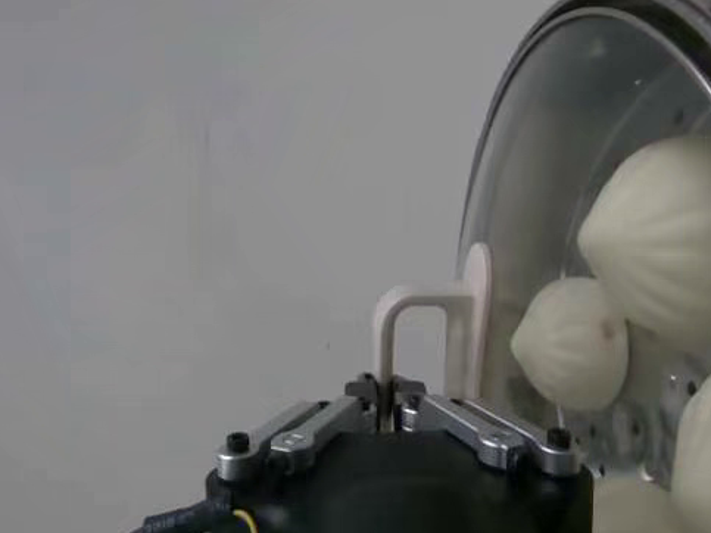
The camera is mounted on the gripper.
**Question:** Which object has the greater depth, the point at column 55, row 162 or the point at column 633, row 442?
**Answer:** The point at column 55, row 162.

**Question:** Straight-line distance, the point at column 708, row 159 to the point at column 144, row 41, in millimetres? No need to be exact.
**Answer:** 511mm.

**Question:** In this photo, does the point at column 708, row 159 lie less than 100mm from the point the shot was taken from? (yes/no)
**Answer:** No.

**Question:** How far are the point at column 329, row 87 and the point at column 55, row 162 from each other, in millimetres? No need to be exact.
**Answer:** 302mm.

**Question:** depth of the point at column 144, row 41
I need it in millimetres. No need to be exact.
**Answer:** 499mm.

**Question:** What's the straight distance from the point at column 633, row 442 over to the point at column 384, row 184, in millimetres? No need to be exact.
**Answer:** 348mm.

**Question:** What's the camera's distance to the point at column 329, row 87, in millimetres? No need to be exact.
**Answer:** 506mm.

